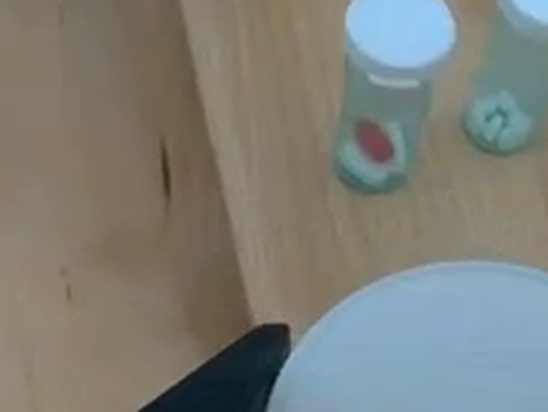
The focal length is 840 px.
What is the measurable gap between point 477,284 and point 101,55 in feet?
0.85

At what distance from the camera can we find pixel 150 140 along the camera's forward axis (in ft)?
1.02

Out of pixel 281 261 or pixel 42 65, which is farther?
pixel 42 65

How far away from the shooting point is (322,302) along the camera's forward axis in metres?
0.23

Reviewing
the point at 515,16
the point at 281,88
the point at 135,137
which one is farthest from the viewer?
the point at 135,137

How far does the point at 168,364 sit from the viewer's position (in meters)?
0.27

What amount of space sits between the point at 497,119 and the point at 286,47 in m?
0.07

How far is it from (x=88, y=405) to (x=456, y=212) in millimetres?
126

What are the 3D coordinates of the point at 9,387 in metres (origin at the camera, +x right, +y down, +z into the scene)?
(-0.079, 0.055, 0.266)

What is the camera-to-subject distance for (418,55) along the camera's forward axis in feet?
0.63

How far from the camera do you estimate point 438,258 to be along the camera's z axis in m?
0.24

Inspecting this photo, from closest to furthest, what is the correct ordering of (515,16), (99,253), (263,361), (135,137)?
(263,361)
(515,16)
(99,253)
(135,137)

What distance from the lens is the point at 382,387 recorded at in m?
0.09

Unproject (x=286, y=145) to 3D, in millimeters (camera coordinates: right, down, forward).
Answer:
(5, -18, 255)

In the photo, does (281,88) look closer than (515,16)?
No

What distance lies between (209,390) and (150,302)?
0.20m

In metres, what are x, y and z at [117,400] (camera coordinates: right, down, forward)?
(-0.047, 0.060, 0.263)

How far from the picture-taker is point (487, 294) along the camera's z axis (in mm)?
94

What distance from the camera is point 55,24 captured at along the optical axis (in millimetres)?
336

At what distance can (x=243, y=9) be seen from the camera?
0.922 ft

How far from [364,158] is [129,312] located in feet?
0.32

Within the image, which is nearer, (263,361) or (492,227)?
(263,361)
